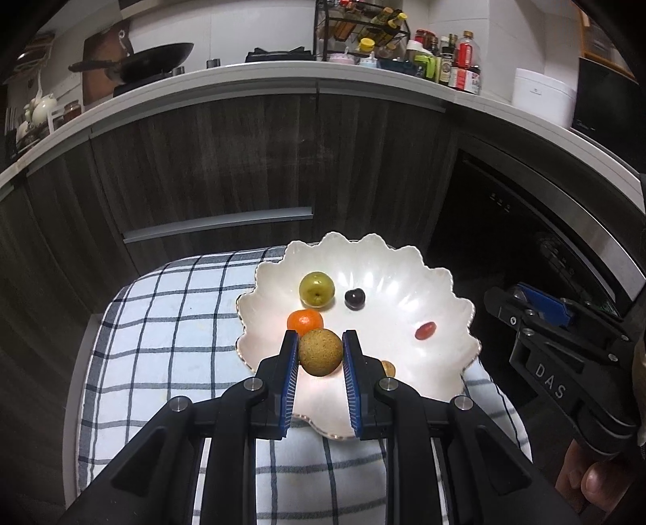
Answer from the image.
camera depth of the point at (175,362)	27 cm
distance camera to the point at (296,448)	21 cm
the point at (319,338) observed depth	11 cm
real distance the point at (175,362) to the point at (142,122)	53 cm
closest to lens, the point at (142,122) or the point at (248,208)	the point at (142,122)
